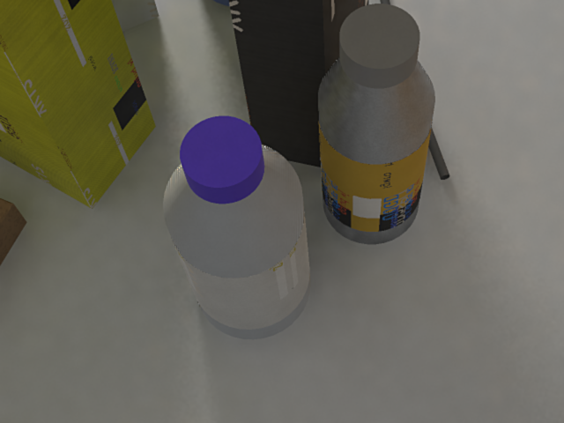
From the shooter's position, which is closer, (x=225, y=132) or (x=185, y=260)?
(x=225, y=132)

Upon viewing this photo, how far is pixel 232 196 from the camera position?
33.7 centimetres

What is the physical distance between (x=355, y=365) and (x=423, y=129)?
12.2 centimetres

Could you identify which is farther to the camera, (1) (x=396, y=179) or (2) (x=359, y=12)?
(1) (x=396, y=179)

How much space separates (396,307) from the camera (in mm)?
444

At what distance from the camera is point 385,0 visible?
0.518 m

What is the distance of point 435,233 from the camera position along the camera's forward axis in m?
0.460

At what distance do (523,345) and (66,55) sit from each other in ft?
0.801

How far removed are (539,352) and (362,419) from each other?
0.088m

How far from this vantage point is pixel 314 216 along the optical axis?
1.535 ft

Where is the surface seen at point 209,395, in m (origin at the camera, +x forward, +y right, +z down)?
(0.431, -0.034, 0.085)

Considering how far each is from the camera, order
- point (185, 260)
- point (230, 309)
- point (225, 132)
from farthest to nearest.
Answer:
point (230, 309) > point (185, 260) > point (225, 132)

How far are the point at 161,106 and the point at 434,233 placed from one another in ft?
0.532

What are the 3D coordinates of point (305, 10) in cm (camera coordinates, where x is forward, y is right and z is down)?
(36.5, 0.9, -7.9)

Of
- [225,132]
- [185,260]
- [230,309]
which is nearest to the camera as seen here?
[225,132]

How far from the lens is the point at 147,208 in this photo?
47.6cm

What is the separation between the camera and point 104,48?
1.363 ft

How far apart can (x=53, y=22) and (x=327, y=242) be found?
0.562ft

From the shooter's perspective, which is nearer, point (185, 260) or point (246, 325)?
point (185, 260)

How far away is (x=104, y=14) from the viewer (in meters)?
0.402

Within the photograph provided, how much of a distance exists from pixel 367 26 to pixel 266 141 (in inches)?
5.20

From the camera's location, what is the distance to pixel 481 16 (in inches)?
20.30

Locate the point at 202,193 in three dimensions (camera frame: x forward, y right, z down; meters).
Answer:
(0.338, -0.029, -0.007)
